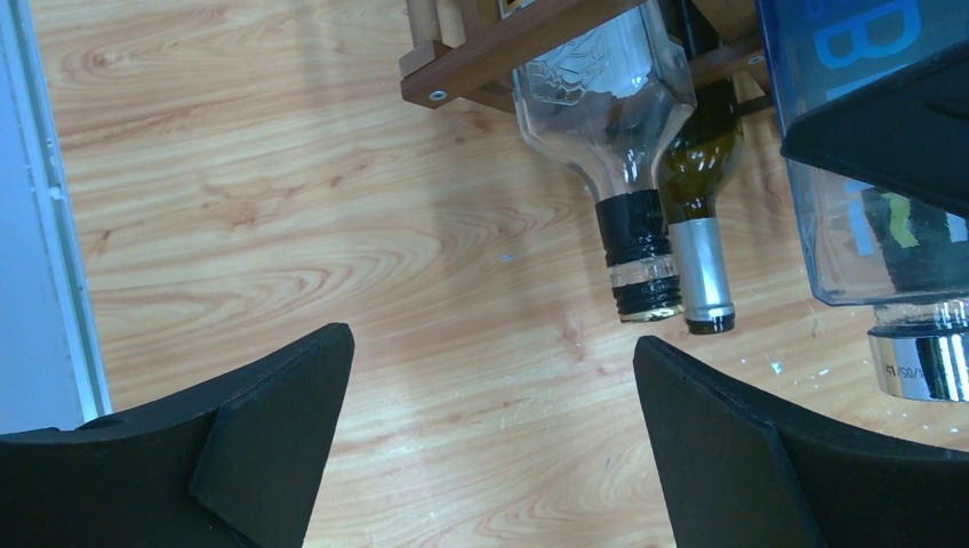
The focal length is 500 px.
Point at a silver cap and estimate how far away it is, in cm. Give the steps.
Position in the image: (920, 362)
Edges: (918, 399), (919, 337)
Span in the image = sqrt((919 - 918)^2 + (399 - 337)^2) = 62 px
Physical span ≈ 2.1 cm
Distance from the camera = focal length * physical span / span in the image = 500 * 2.1 / 62 = 16.9 cm
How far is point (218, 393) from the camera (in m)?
0.090
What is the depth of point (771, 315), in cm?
39.1
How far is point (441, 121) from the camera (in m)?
0.369
